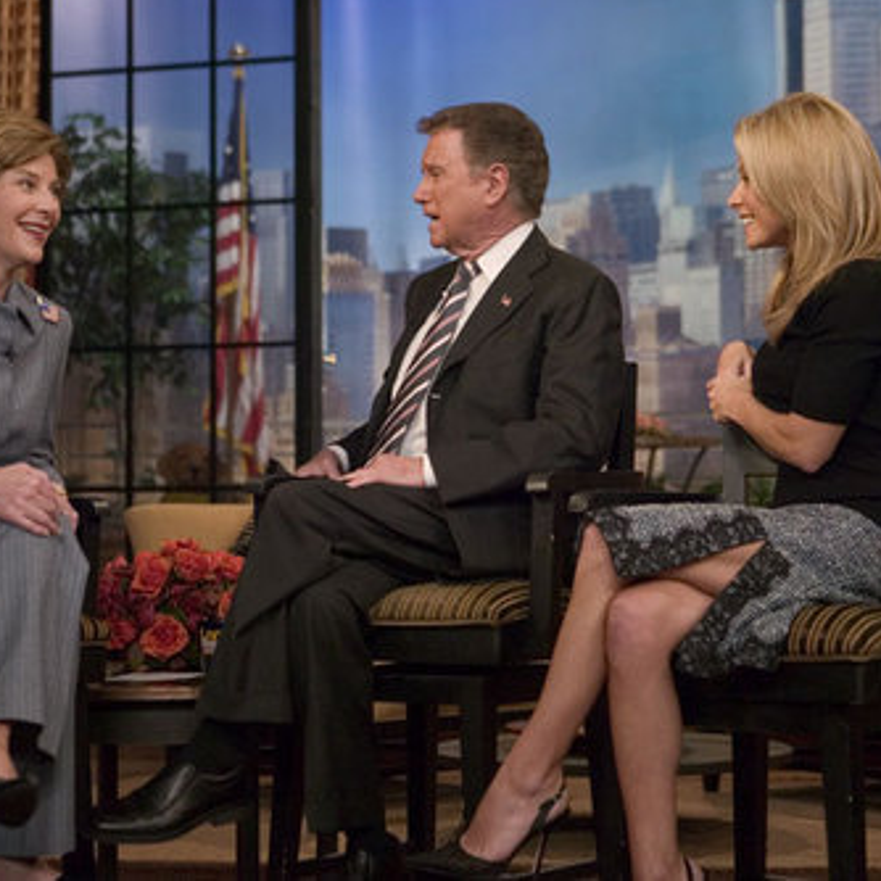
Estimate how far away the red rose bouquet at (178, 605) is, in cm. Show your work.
Endpoints: (96, 596), (233, 596)
Real size ~ 26.6 cm
Apparent size = 233 - 96 = 137 px
Focal length ~ 1780 px
Depth = focal length * real size / apparent size = 1780 * 26.6 / 137 = 345.6 cm
